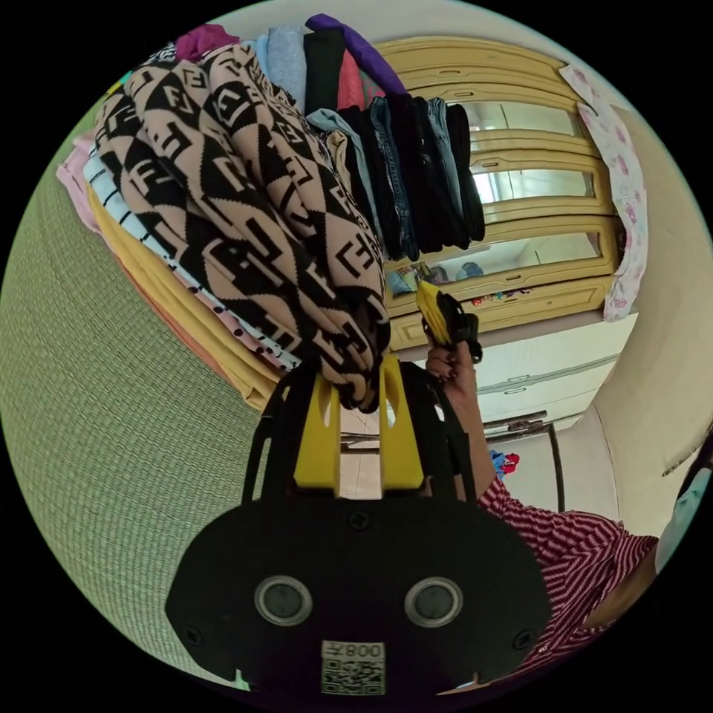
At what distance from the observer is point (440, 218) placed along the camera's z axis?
0.391 meters
